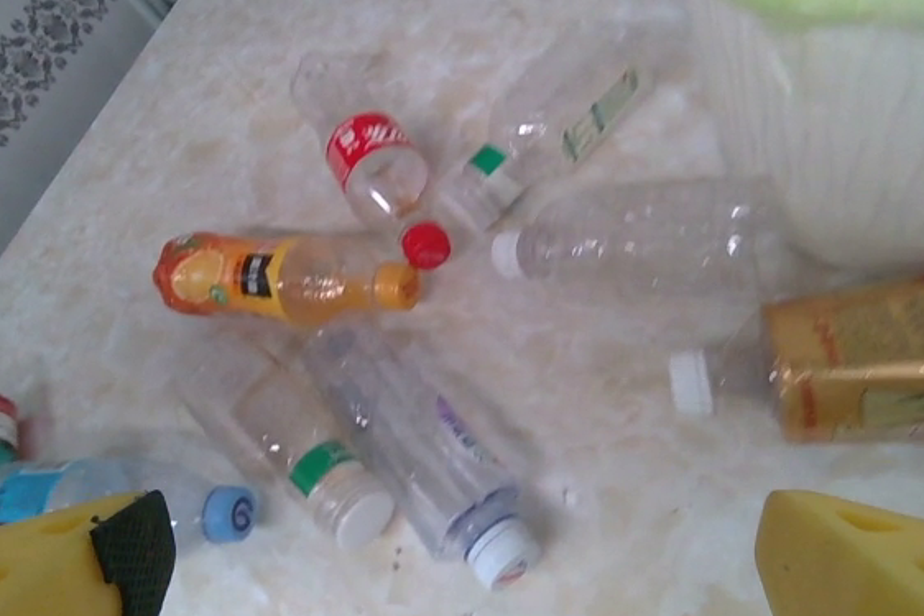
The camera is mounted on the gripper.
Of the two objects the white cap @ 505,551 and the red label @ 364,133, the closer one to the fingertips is the white cap.
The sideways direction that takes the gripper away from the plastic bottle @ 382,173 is right.
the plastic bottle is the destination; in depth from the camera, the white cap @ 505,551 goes farther
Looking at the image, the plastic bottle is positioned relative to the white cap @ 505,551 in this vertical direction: up.
